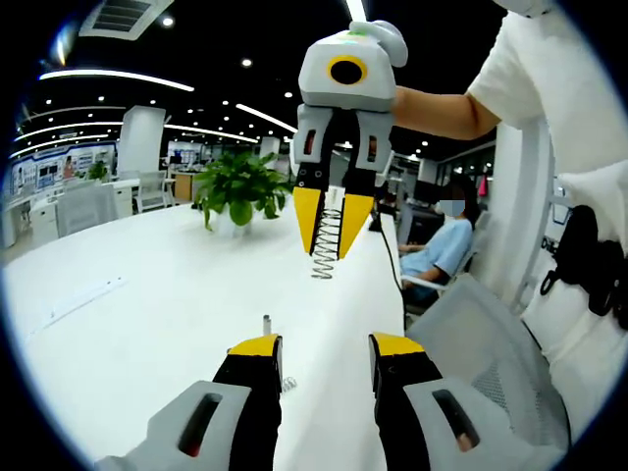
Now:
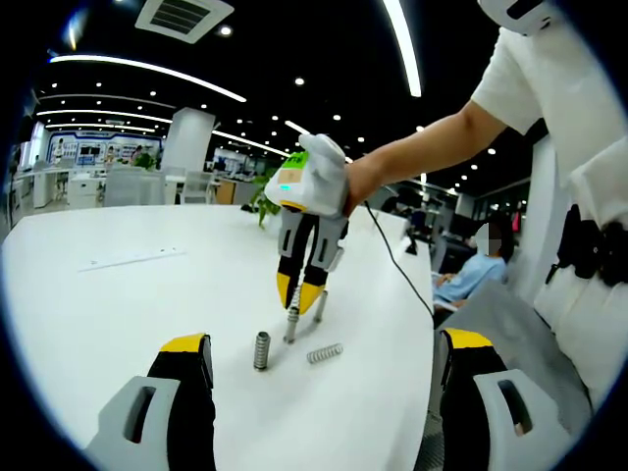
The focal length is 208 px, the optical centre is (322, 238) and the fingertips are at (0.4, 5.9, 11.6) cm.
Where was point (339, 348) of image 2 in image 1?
[291, 380]
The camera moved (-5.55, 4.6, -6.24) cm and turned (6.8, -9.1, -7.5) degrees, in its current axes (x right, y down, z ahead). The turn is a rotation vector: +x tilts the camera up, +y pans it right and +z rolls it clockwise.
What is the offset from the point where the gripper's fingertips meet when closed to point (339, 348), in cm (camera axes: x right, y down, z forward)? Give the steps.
Match in image 1: (291, 380)
Lens distortion: too large to triangulate
Estimated depth: about 27.2 cm
Right of the camera: about 2.5 cm
Down from the camera: about 16.1 cm
From the fingertips = (right, down, depth) - fingertips = (2.5, 16.1, 27.2) - (0.4, 5.9, 11.6) = (2.1, 10.2, 15.6) cm
If I closed now, would that point be between the fingertips? no
